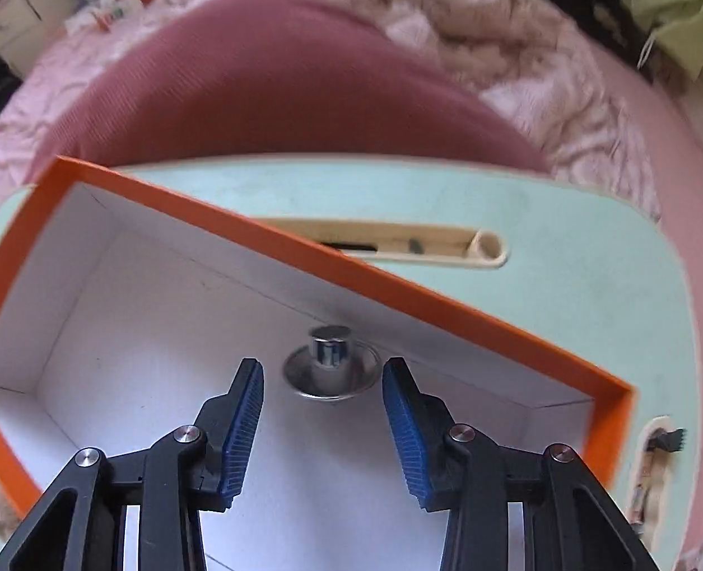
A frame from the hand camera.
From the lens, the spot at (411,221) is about 16 cm away.
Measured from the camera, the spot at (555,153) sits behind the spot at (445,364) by 23 cm.
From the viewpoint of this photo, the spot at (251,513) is 12 cm away.
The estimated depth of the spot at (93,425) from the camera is 12 cm.
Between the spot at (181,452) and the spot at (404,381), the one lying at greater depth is the spot at (404,381).
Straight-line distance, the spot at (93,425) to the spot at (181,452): 11 cm.
